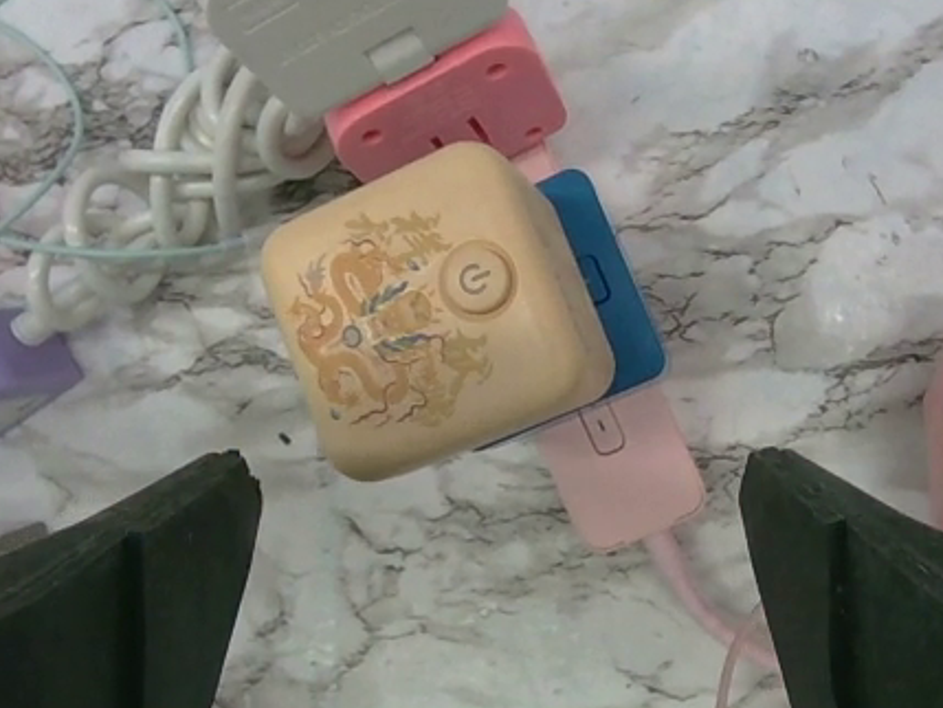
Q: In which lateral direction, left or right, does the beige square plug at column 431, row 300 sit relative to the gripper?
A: Pretty sure it's left.
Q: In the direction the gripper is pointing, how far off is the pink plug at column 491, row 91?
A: 13.4 centimeters.
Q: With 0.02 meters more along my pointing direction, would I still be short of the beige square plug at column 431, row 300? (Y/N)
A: Y
